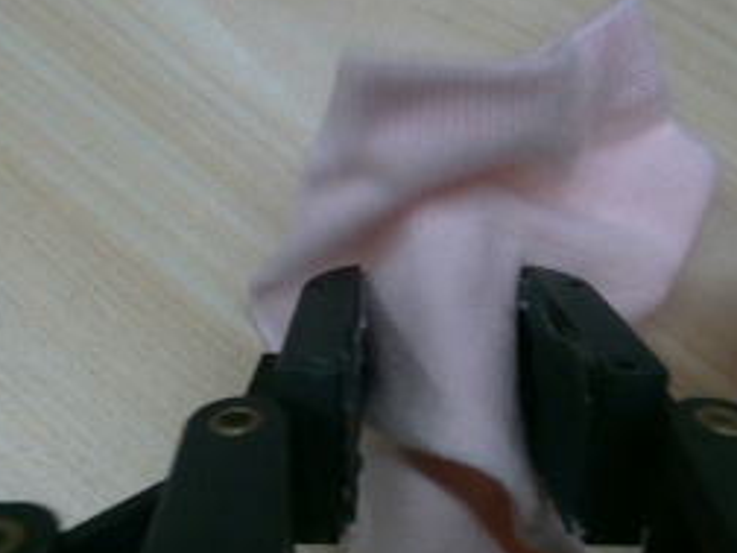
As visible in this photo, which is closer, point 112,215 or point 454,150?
point 454,150

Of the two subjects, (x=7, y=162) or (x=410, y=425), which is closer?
(x=410, y=425)

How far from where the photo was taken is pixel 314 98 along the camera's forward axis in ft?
0.428

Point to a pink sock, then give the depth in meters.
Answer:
(498,162), 0.099 meters

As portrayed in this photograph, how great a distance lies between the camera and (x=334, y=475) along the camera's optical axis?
7.2 cm

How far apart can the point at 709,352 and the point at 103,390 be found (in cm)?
11.1

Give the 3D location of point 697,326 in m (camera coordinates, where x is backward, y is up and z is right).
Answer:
(-0.118, -0.009, 0.062)

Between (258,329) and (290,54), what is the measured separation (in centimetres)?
5.9

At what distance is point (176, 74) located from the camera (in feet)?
0.432

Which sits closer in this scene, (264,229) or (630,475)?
(630,475)

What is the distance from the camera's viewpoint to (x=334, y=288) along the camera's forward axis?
9.0 centimetres

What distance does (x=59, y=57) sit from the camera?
0.435 feet

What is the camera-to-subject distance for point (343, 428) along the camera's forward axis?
0.072 metres

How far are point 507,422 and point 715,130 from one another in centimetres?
8.4

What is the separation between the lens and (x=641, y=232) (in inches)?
3.97

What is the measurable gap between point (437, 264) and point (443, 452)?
0.026 m

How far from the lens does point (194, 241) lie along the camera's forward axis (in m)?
0.122

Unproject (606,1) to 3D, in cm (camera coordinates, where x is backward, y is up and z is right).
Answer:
(-13.8, 6.0, 5.2)
